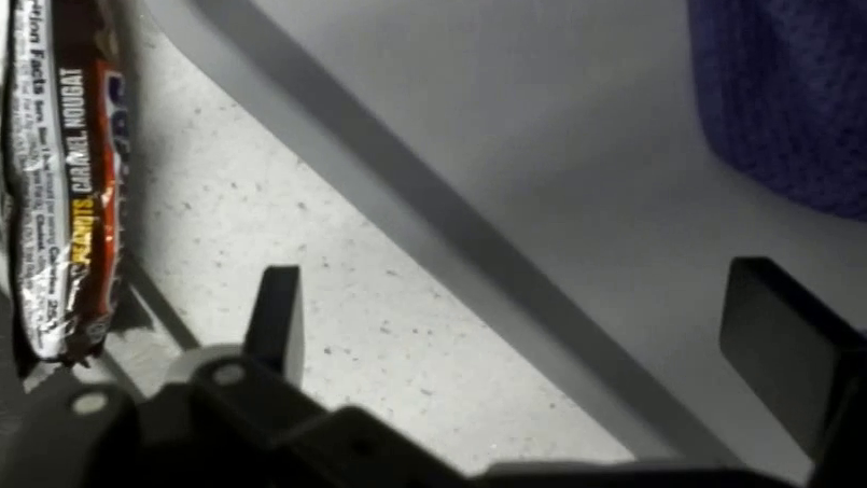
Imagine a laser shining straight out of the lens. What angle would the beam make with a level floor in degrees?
64
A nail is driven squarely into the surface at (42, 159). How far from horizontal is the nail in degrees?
72
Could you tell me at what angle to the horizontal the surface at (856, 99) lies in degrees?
32
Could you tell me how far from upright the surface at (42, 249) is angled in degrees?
73
